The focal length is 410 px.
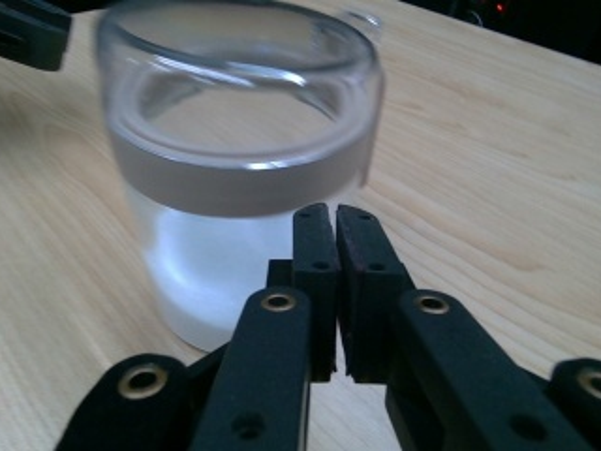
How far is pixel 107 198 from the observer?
0.218 metres

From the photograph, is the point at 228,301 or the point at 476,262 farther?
the point at 476,262

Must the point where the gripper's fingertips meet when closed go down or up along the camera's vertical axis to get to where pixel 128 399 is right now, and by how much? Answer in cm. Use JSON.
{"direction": "down", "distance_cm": 1.7}

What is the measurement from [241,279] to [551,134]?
27.3cm

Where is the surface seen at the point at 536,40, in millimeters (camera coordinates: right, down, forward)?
(850, -668, 1467)

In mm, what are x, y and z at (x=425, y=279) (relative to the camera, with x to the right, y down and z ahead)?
(59, 25, 194)

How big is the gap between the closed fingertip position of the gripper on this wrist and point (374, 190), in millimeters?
135

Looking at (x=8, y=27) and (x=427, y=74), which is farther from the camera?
(x=427, y=74)

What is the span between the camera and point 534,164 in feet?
0.897

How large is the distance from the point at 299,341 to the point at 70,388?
12.3cm

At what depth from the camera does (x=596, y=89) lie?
37.1 centimetres

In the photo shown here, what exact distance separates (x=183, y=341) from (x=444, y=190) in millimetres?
171

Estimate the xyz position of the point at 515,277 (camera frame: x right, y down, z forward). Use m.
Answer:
(0.105, 0.025, 0.199)

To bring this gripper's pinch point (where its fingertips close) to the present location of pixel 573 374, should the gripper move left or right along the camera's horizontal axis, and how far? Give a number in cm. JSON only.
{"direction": "right", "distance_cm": 3.1}

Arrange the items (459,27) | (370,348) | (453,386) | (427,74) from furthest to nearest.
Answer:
(459,27)
(427,74)
(370,348)
(453,386)

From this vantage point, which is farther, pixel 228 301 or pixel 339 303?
pixel 228 301

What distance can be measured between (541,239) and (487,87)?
0.190 metres

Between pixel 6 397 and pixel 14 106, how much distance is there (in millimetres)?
220

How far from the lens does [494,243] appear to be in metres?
0.216

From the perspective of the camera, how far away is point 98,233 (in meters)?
0.199

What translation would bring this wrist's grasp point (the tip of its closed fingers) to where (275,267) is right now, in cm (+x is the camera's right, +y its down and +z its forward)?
(-1.4, 0.3, -2.0)

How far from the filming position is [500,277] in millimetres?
199

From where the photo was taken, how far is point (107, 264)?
186 mm

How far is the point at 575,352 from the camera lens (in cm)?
17.1

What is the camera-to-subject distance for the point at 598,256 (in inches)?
8.42

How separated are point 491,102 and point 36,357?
0.350 m

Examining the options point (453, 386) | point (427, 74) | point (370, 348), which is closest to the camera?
point (453, 386)
